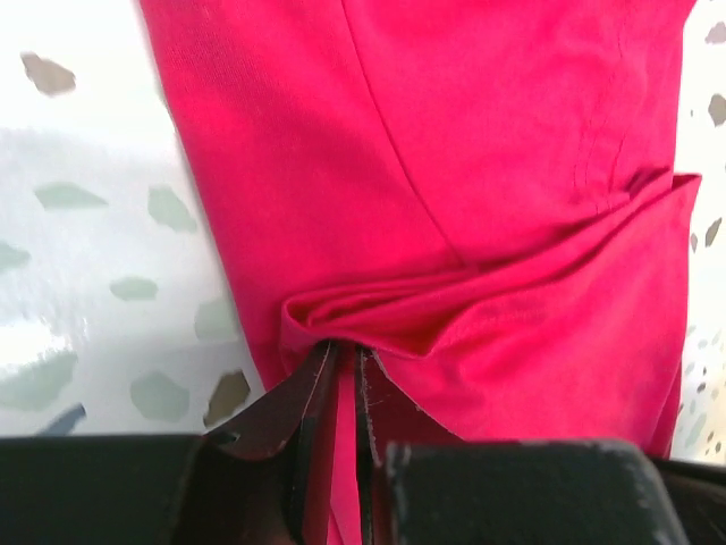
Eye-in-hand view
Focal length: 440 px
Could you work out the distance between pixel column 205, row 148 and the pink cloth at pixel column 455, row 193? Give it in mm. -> ~89 mm
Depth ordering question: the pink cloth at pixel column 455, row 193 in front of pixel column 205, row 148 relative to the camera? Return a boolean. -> false
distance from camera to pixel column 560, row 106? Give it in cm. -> ~18 cm
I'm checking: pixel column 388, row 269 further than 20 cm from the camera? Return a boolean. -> false
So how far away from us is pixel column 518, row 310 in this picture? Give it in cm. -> ~19 cm
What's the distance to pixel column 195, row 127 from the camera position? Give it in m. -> ~0.12 m
